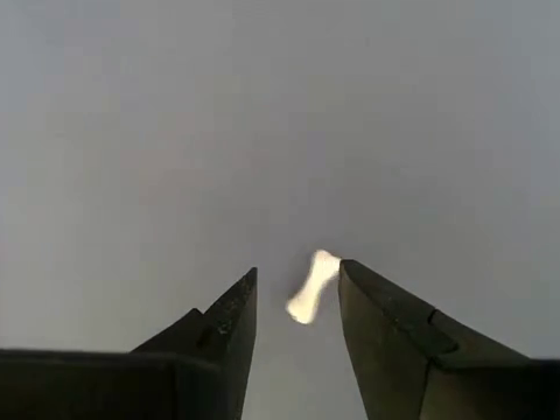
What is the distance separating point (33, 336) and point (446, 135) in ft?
0.520

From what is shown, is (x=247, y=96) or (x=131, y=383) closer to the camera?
(x=131, y=383)

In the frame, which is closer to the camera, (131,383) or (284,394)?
(131,383)

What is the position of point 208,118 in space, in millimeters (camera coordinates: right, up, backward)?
(-23, 29, -120)

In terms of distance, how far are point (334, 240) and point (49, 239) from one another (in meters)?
0.098

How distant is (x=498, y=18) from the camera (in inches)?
4.56

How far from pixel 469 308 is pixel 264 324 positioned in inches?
2.72

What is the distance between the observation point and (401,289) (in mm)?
87

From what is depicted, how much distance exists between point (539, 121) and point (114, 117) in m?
0.133

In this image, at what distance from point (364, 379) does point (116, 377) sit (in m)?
0.068

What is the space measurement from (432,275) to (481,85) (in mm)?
61

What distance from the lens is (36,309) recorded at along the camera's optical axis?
0.425 ft

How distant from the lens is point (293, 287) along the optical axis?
0.421ft

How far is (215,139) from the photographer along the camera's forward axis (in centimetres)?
12.1

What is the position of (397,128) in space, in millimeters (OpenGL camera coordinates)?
(36, 25, -120)

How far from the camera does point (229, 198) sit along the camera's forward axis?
0.124m

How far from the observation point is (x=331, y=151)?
12.1 cm

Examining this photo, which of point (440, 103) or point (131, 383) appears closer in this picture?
point (131, 383)

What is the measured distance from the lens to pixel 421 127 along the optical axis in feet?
0.395

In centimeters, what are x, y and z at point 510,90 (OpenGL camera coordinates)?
(6.9, 3.6, -11.9)

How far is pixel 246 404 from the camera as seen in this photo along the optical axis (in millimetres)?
135
